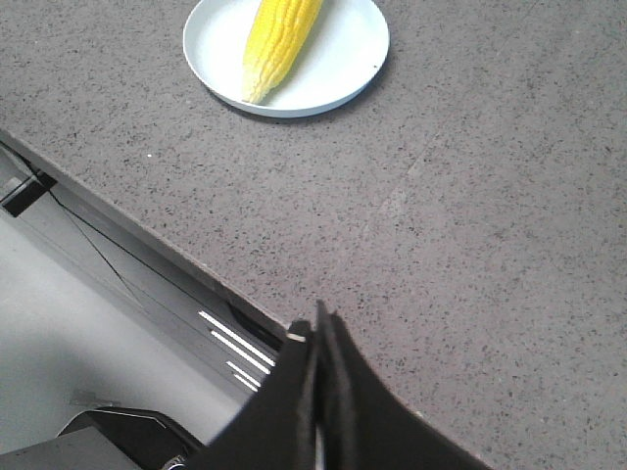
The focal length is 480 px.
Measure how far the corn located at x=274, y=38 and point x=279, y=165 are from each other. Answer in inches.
It comes to 4.2 in.
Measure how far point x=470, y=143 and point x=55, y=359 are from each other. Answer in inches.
It comes to 41.7 in.
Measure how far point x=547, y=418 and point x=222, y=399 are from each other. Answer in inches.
It comes to 34.3 in.
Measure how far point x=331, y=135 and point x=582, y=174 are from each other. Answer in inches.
It comes to 8.0 in.
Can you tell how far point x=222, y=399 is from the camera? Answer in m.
It's roughly 1.055 m from the lens.
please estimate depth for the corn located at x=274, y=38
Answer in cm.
Somewhere near 40.1 cm.
